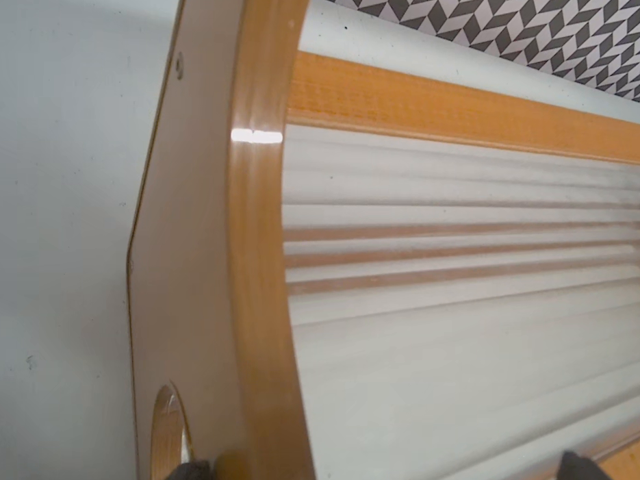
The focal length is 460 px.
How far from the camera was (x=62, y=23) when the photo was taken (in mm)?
297

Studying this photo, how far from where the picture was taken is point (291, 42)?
0.241ft

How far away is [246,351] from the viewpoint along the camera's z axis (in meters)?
0.075

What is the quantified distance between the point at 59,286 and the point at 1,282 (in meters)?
0.023

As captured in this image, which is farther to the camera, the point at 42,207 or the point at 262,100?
the point at 42,207

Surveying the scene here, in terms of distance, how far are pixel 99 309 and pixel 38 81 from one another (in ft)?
0.438

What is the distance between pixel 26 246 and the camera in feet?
0.791

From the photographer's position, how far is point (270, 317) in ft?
0.251

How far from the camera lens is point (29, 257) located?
0.240 metres

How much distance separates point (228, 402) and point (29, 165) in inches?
9.09

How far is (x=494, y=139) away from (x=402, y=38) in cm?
33.3

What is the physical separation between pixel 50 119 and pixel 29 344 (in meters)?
0.118

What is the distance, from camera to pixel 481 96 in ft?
0.553

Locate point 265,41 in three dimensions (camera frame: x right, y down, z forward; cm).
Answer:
(-0.8, -3.0, 7.2)

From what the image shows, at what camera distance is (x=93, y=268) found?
0.250 metres

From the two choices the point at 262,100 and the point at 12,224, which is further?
the point at 12,224

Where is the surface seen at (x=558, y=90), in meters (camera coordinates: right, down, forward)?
(0.318, -0.185, 0.572)

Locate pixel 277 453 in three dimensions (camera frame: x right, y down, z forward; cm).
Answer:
(-0.6, 3.1, 7.6)

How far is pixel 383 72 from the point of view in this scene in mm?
146
